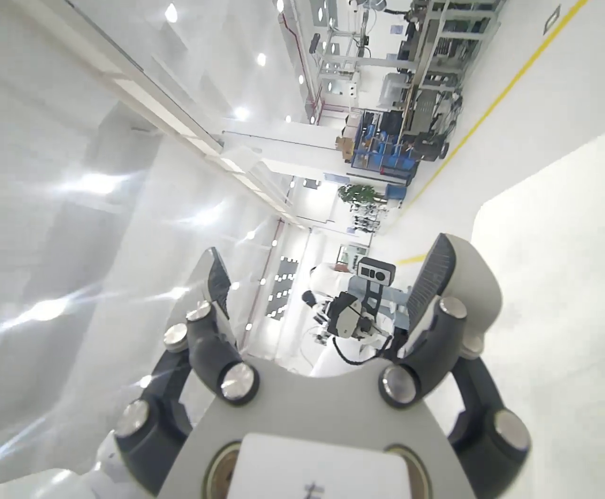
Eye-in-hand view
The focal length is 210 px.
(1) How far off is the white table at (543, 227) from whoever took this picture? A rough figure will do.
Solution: Approximately 14 inches.
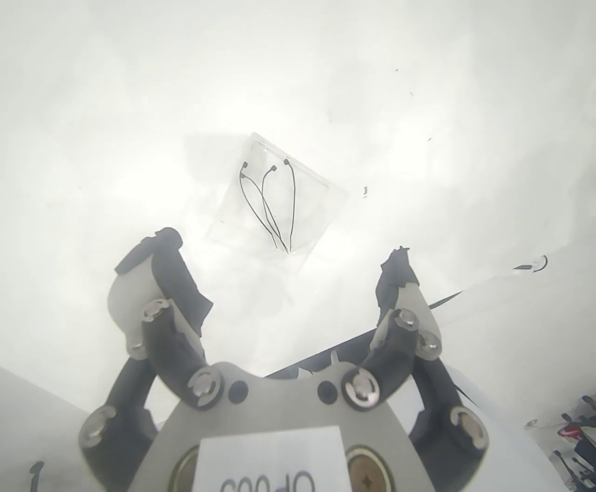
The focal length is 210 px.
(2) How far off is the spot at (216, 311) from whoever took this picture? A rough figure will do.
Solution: Approximately 10 inches.
